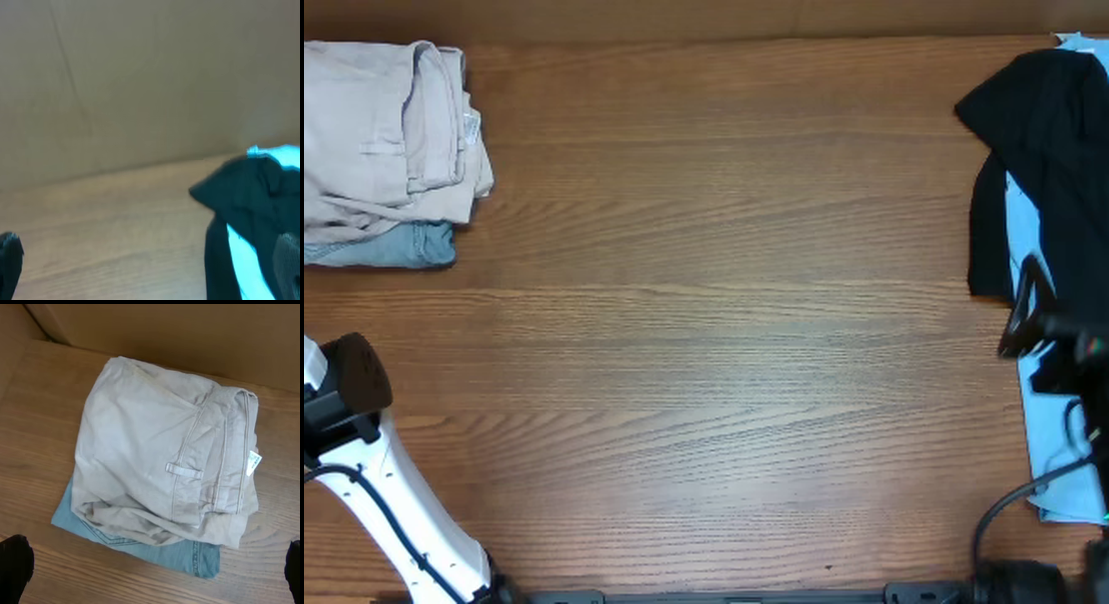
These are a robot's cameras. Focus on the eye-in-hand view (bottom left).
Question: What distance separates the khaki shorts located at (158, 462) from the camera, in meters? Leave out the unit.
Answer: 0.400

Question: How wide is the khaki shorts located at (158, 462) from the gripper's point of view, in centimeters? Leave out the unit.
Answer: 29.2

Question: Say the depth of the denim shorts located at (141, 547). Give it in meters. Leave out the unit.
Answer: 0.399

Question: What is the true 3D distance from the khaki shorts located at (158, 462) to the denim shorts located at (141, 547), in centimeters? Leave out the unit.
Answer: 12.8

